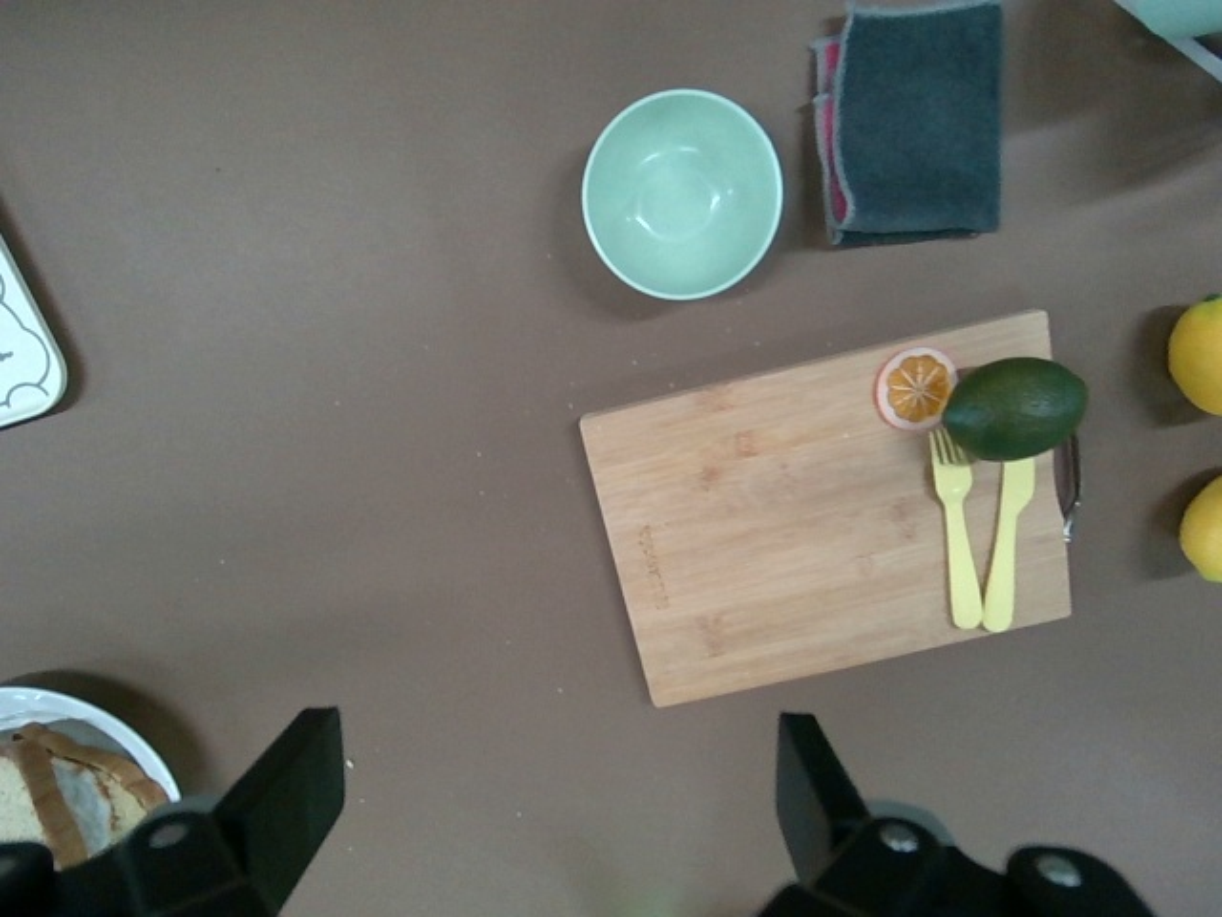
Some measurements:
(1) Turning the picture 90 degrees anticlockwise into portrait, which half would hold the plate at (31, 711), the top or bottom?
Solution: bottom
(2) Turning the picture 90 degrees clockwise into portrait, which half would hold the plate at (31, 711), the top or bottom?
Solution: top
